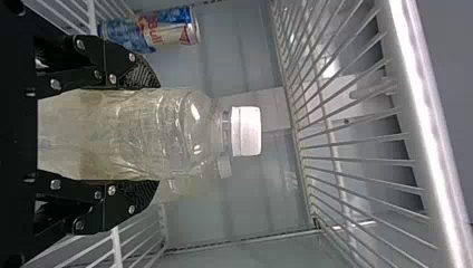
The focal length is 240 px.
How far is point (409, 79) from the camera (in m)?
0.133
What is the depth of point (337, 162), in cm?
28.8
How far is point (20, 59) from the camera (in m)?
0.083
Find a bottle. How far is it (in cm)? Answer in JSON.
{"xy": [146, 134], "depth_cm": 13.1}
